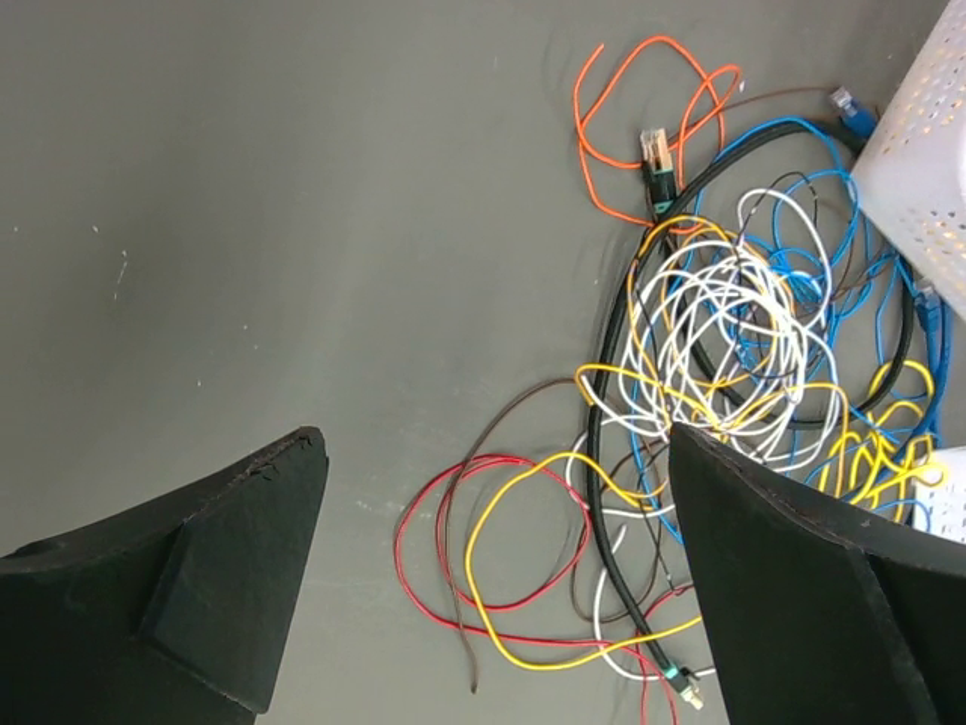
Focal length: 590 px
Relative to the gripper, the white basket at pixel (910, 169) is on the right.
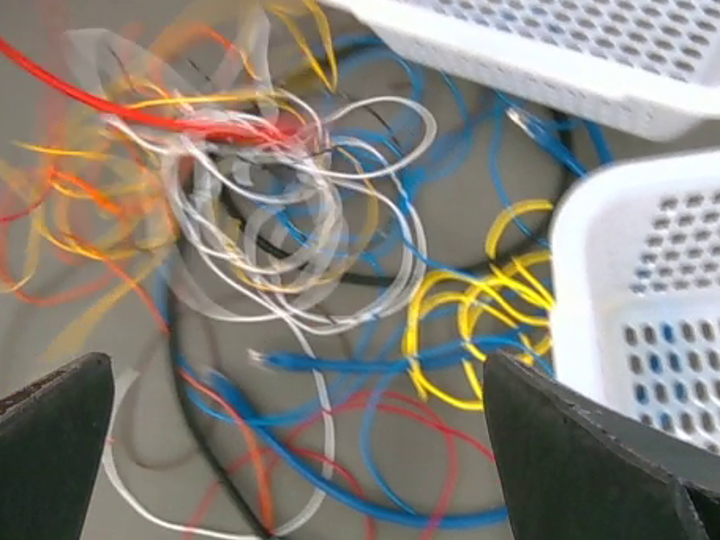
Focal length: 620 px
Relative to the gripper, the white basket at pixel (648, 18) is on the right.
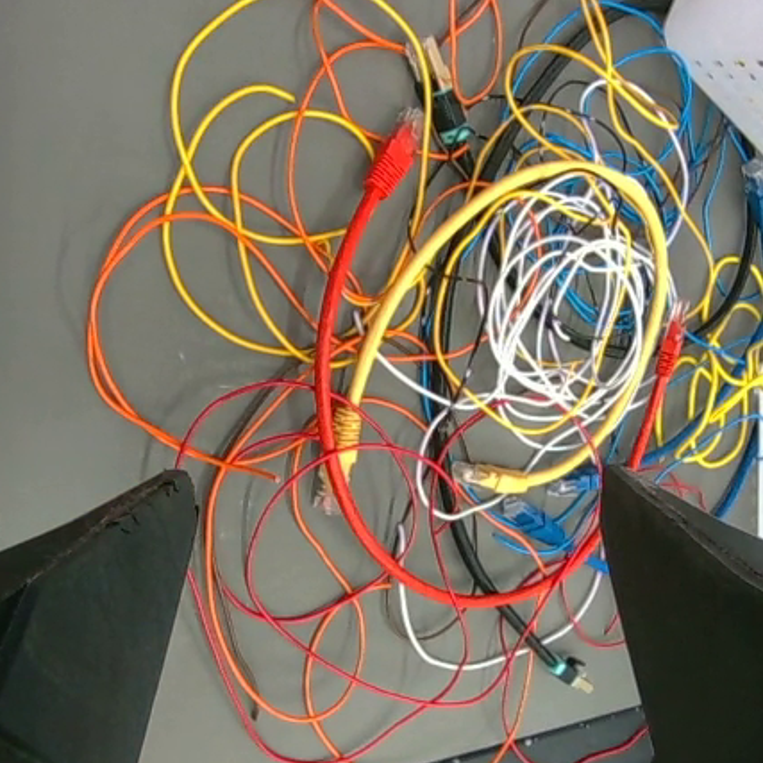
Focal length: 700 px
Relative to the gripper, the white basket at pixel (751, 27) is on the right.
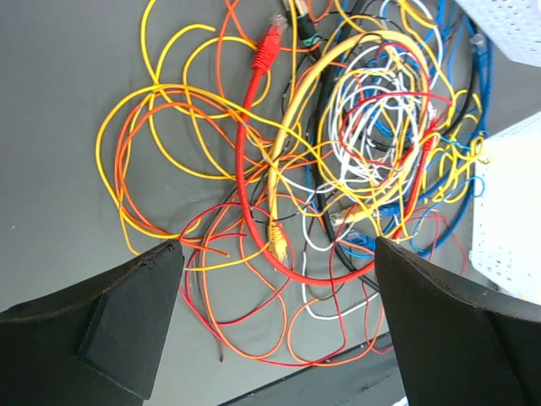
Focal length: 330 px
Relative to the gripper, the white basket at pixel (511, 21) is on the right.
